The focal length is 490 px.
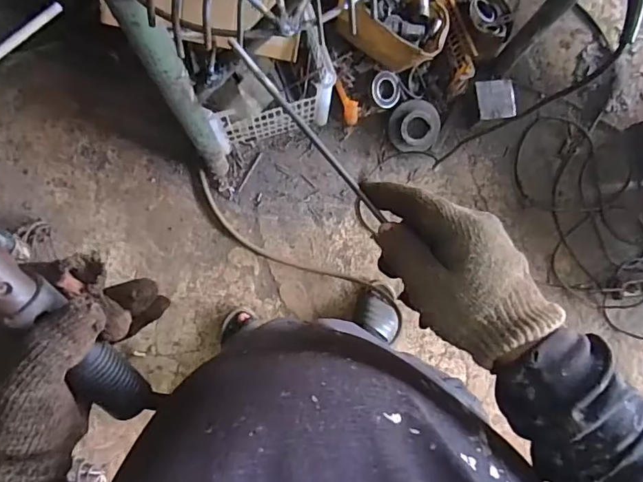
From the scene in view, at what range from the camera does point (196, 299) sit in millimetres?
1246

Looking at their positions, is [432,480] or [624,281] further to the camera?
[624,281]

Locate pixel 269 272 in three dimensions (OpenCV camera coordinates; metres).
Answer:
(-0.131, 0.080, 1.265)

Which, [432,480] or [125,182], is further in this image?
[125,182]

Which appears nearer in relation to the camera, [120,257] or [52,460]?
[52,460]

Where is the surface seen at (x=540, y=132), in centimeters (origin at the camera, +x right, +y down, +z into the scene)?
(59.6, -29.5, 129.9)

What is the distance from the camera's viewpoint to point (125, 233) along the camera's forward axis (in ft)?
4.10

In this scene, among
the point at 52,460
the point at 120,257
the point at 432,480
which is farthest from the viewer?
the point at 120,257

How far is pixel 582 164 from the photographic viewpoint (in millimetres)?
1304

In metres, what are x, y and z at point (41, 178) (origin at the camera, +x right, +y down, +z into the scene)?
(-0.677, -0.151, 1.248)

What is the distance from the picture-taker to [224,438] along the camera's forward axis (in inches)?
9.97

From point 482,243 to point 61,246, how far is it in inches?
46.06

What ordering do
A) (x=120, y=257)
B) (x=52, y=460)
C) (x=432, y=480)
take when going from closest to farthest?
1. (x=432, y=480)
2. (x=52, y=460)
3. (x=120, y=257)

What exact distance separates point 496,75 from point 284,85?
1.920 ft

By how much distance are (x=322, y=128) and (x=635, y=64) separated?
90.3cm

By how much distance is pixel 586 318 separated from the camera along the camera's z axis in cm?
130.8

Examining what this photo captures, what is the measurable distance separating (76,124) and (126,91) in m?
0.15

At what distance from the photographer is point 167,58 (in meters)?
0.67

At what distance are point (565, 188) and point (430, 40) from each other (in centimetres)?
55.1

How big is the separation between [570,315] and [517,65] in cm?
71.9

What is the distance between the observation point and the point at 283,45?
3.520 feet

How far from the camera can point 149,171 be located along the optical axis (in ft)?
4.14

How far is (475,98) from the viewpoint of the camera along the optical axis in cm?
124.8
